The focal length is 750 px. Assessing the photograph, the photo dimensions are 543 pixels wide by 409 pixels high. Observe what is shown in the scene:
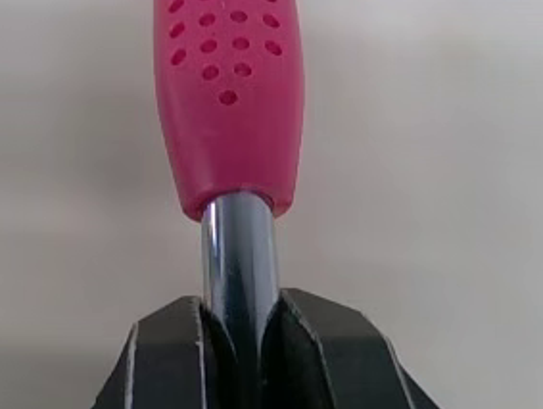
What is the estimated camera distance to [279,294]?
9.0cm

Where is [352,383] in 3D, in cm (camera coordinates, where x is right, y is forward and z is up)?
(0.7, 6.7, -1.6)

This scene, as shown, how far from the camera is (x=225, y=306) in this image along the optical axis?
88mm

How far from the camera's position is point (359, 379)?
0.222ft

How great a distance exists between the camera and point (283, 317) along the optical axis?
8.3 centimetres

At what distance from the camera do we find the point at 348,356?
7.0 cm

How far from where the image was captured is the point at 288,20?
115 mm

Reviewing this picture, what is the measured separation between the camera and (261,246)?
0.309 ft

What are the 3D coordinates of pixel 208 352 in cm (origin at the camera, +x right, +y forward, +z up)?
(-0.6, 7.4, -1.5)

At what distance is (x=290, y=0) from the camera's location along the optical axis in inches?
4.66

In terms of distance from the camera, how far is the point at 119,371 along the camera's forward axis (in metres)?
0.07

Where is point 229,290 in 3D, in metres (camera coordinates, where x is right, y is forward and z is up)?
(-0.005, 0.090, -0.011)
